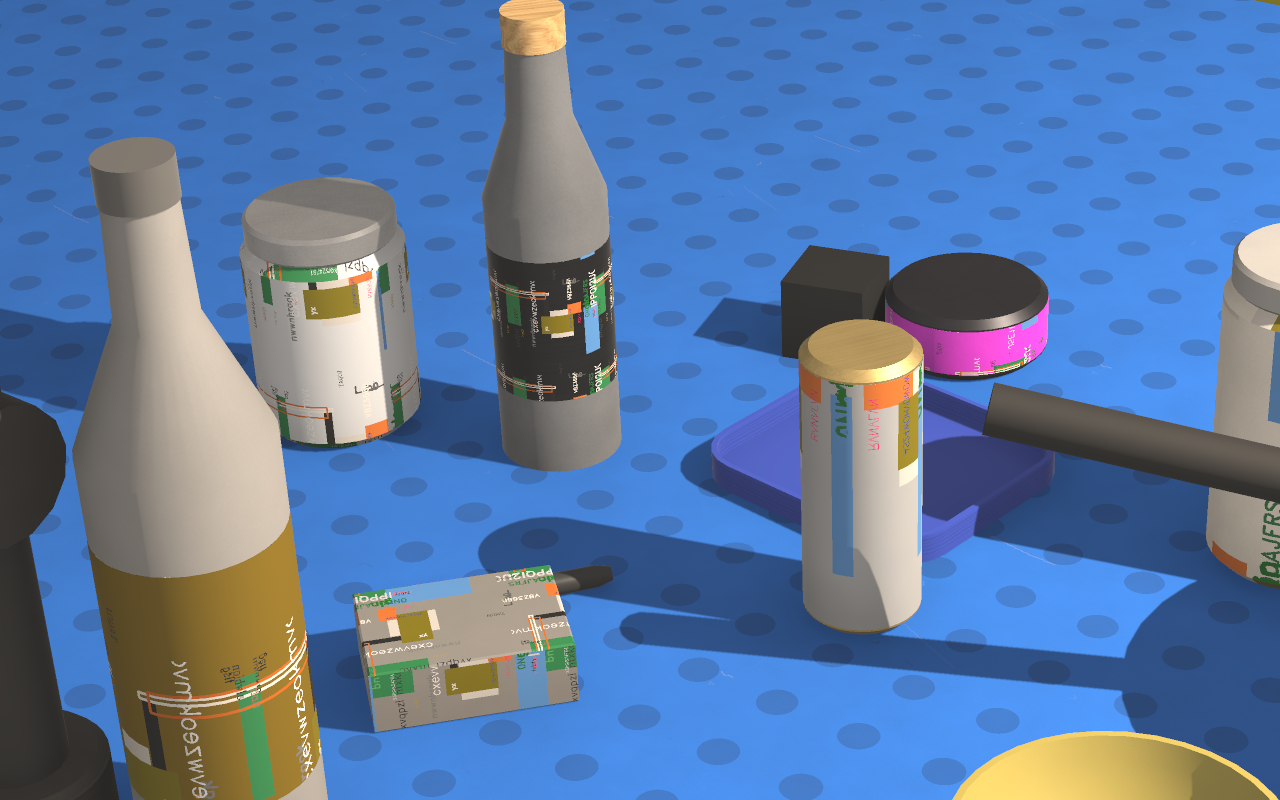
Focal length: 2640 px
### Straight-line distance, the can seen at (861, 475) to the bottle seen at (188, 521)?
They're about 0.31 metres apart.

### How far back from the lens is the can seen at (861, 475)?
About 1.12 metres from the camera.

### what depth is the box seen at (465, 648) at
Close to 1.12 metres.

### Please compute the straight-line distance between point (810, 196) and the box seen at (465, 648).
My estimate is 0.53 metres.

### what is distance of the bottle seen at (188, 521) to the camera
Approximately 0.95 metres.

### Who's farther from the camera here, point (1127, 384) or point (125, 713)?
Point (1127, 384) is further.

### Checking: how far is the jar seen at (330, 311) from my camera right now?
1.29 metres or so.

